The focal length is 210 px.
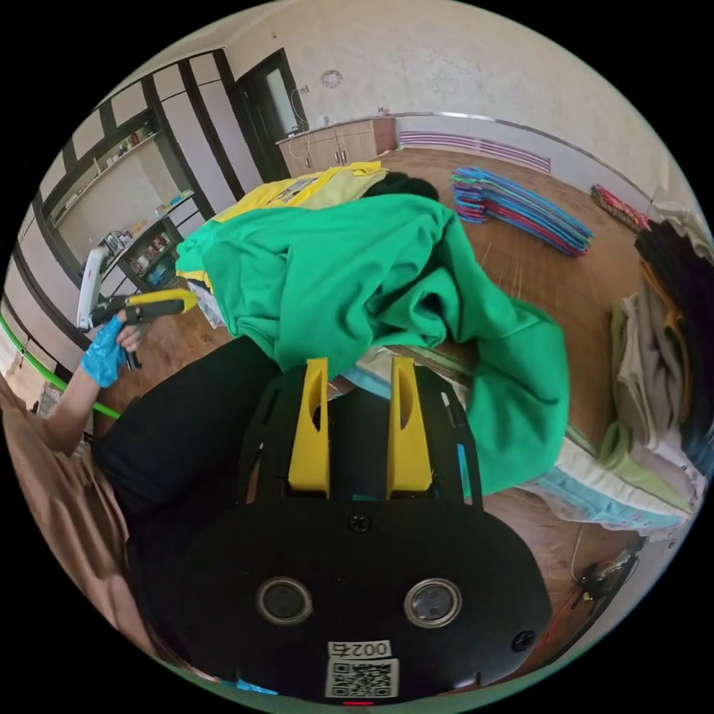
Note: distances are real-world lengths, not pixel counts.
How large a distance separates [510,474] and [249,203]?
1.001 metres

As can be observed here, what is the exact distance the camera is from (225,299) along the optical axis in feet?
0.982

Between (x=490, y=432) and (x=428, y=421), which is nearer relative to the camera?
(x=428, y=421)

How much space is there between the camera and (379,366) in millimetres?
221

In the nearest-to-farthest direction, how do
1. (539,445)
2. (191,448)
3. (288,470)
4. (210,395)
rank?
1. (288,470)
2. (539,445)
3. (191,448)
4. (210,395)

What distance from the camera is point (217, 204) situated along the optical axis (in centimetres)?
190.9

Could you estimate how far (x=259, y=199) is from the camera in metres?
0.592

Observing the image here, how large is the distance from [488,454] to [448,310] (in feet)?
0.491

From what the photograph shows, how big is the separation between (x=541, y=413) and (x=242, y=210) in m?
0.921

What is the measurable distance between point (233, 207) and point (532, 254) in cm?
96.0

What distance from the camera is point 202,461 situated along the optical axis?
0.621ft

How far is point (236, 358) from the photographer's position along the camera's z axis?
0.263 m

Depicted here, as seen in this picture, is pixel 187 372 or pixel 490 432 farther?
pixel 187 372

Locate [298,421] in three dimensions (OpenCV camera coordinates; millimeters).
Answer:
(-24, 24, 77)

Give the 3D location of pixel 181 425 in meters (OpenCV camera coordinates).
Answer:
(-0.221, 0.080, 0.193)

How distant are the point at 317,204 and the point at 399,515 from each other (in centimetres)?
57.1

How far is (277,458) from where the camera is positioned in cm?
6.4

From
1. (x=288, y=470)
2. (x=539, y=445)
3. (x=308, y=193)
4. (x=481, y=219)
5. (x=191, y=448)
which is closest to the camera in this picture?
(x=288, y=470)

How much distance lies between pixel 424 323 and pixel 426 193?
0.445 metres

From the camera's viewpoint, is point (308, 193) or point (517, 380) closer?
point (517, 380)

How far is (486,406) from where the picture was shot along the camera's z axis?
0.175 meters

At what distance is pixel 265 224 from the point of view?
1.018ft

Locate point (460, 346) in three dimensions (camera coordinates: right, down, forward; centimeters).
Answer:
(11.4, -1.6, 22.3)
